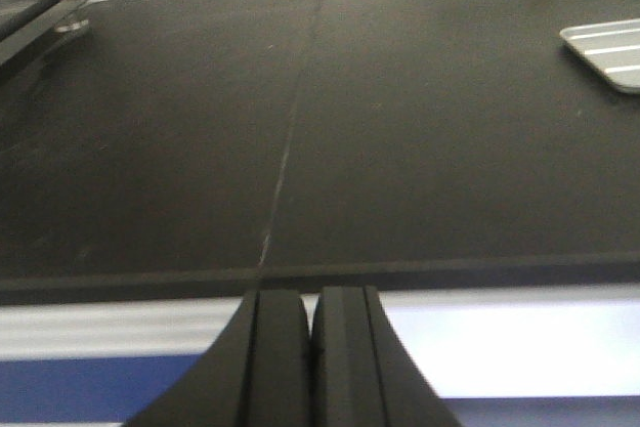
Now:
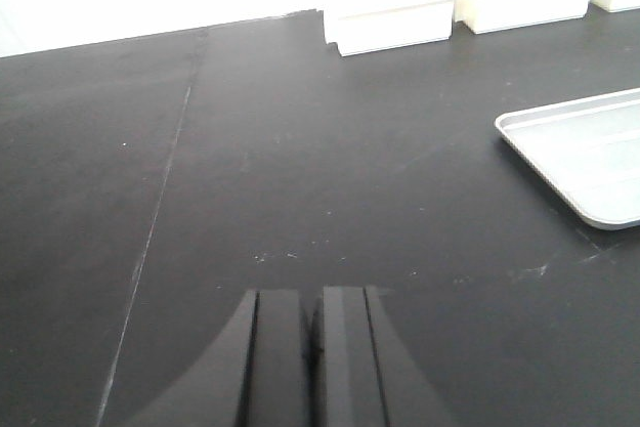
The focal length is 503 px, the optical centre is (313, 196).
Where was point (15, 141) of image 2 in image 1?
[188, 44]
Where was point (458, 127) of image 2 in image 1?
[531, 39]
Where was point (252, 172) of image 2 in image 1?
[368, 62]
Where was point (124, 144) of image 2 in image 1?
[270, 47]
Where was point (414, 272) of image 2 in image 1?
[485, 113]
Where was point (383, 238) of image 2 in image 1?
[465, 97]
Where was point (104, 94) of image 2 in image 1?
[248, 18]
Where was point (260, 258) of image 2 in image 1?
[376, 105]
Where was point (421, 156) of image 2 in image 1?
[499, 55]
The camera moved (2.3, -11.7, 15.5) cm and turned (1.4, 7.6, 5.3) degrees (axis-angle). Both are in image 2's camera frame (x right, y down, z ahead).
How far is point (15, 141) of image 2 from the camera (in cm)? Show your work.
Same point in image 1: (188, 44)
Lens distortion: small
With the camera's turn undone = (188, 44) rotated by (-1.4, -7.6, -5.3) degrees = (102, 67)
Shift in x = 102 - 15 = 87 px
Pixels from centre = 102 - 313 = -211 px
Depth = (focal length · move right - pixels from centre · move ahead) / shift = (503 · 2.3 - (-211) · 15.5) / 87 = (1156.9 - (-3270.5)) / 87 = 4427.4 / 87 = 50.9 cm
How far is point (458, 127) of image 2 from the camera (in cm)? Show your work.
Same point in image 1: (531, 39)
Lens distortion: small
With the camera's turn undone = (531, 39) rotated by (-1.4, -7.6, -5.3) degrees = (441, 44)
Shift in y = 44 - 127 = -83 px
Pixels from centre = 44 - 196 = -152 px
Depth = (focal length · move down - pixels from centre · move ahead) / shift = (503 · (-11.7) - (-152) · 15.5) / (-83) = (-5885.1 - (-2356)) / (-83) = -3529.1 / (-83) = 42.5 cm
